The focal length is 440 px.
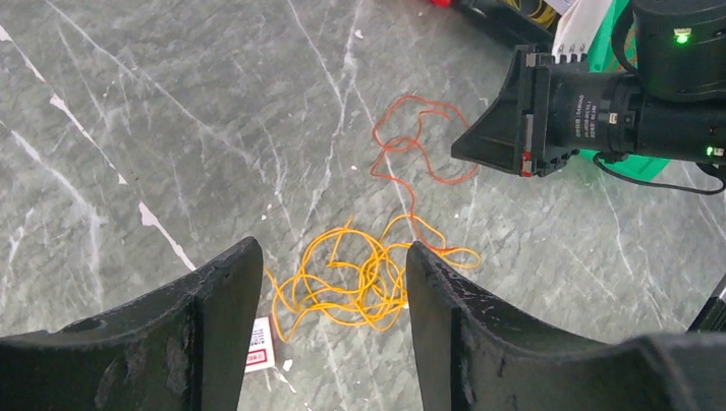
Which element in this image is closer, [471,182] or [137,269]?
[137,269]

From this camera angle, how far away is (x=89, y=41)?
1.198ft

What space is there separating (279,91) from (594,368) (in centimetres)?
39.2

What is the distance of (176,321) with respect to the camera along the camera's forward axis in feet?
0.26

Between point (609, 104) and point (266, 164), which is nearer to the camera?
point (609, 104)

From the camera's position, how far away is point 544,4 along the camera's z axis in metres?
0.51

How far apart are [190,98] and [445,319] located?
0.35 meters

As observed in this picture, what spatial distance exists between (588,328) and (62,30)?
551mm

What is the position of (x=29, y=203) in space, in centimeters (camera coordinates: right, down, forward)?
(-25.7, -0.1, 32.7)

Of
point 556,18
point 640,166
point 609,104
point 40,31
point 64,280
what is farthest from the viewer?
point 556,18

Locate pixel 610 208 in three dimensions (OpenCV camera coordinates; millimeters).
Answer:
(264, 3, 473)

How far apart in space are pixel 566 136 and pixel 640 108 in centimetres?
5.0

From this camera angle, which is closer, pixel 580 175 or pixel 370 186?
pixel 370 186

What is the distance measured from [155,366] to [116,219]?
0.32 meters

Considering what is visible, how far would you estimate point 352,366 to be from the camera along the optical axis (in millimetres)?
367

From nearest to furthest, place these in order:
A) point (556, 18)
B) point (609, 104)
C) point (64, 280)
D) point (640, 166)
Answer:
point (609, 104)
point (64, 280)
point (640, 166)
point (556, 18)

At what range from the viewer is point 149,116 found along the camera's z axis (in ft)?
1.20

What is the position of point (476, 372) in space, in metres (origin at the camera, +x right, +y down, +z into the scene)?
(0.017, 0.026, 0.069)

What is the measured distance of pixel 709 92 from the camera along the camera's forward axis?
24.6cm

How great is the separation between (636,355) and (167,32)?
43.5 cm

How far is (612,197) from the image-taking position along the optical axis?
1.566 ft

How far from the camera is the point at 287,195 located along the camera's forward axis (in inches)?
15.08

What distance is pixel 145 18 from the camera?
383mm
